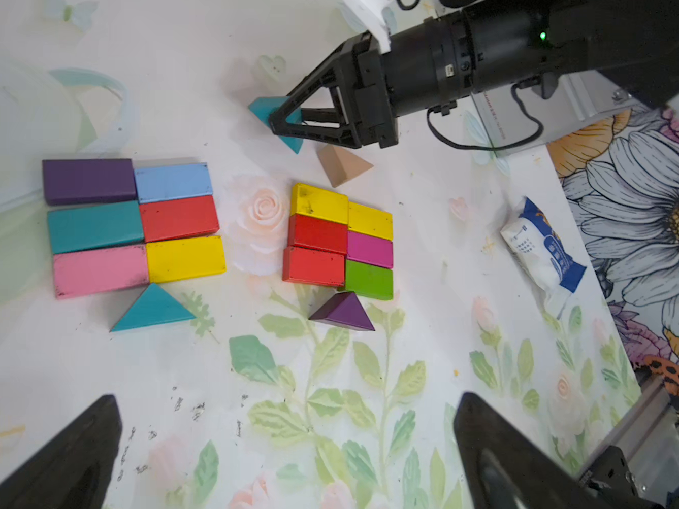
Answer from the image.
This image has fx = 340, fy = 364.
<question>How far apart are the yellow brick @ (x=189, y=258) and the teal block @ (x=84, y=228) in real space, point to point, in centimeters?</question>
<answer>That's roughly 7.6 centimeters.</answer>
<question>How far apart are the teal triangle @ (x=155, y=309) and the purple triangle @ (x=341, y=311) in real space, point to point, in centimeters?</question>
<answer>That's roughly 15.7 centimeters.</answer>
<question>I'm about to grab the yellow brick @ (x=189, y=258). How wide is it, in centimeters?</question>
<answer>Approximately 3.0 centimeters.</answer>
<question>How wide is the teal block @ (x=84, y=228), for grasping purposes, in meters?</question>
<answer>I'd put it at 0.029 meters.</answer>
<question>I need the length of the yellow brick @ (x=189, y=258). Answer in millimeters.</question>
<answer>I'd put the yellow brick @ (x=189, y=258) at 58 millimeters.</answer>
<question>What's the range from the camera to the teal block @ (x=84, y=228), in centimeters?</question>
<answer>The camera is 24.6 centimeters from the teal block @ (x=84, y=228).</answer>
